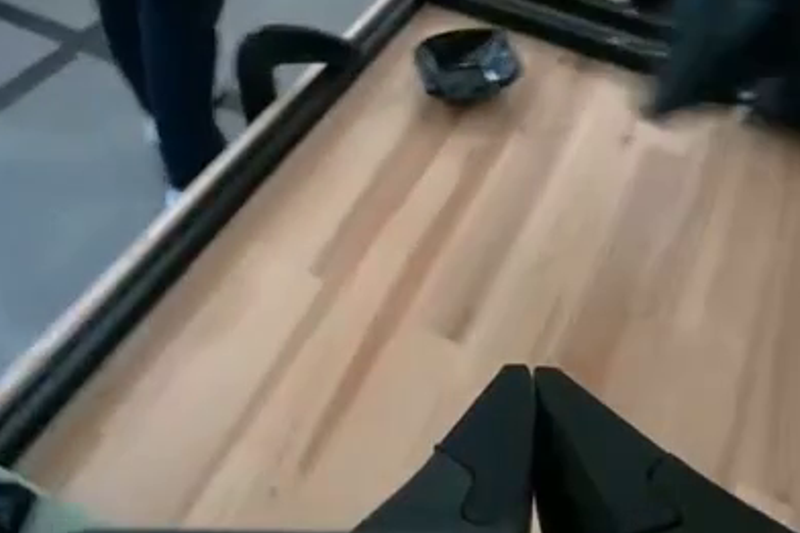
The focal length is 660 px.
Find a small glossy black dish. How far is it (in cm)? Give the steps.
Pixel: (466, 62)
Endpoints: (421, 76), (514, 53)
Apparent size = √((514 − 421)² + (76 − 53)²) = 96 px
Physical size ≈ 8.4 cm
Distance from the camera = focal length × physical size / apparent size = 660 × 8.4 / 96 = 57.8 cm
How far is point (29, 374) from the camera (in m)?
0.36
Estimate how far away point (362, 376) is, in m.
0.40
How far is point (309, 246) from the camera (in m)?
0.45
